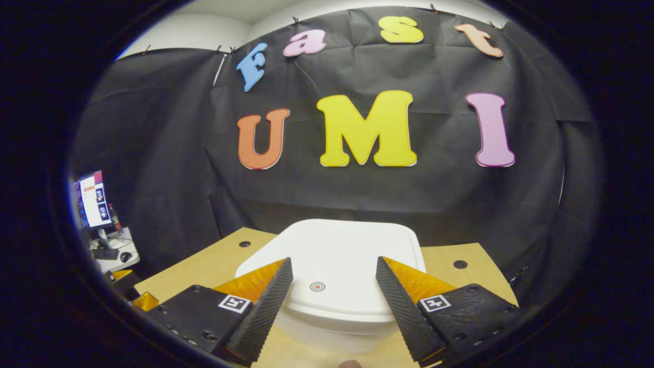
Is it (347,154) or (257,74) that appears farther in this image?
(257,74)

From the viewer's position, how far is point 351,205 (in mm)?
645

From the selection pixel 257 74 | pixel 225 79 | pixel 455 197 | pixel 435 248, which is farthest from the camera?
pixel 225 79

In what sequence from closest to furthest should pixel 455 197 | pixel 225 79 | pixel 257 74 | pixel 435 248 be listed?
pixel 455 197
pixel 435 248
pixel 257 74
pixel 225 79

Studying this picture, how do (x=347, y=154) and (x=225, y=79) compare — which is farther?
(x=225, y=79)

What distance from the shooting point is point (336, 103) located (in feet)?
1.949

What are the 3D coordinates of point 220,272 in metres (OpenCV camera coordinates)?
(-0.393, 0.362, 0.480)

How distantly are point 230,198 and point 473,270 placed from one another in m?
1.168

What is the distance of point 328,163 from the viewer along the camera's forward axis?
0.652m

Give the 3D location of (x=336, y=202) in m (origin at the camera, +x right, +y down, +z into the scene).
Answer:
(0.036, 0.077, 0.664)

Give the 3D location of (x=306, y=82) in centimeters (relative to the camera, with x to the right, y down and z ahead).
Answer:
(-9.3, -47.9, 62.9)

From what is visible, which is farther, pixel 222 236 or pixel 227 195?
pixel 222 236

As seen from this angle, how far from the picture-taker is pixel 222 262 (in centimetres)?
54.3

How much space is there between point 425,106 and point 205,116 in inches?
46.24

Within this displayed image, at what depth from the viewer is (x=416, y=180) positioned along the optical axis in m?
0.536

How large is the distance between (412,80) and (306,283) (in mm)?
697

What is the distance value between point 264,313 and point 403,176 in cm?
57.4

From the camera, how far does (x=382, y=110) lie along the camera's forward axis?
0.535 meters

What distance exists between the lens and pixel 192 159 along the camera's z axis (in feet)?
2.703

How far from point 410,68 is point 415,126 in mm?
272

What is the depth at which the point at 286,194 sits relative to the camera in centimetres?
73.9

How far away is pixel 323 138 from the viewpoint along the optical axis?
0.642 m

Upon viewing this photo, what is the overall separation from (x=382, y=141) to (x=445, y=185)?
274 millimetres
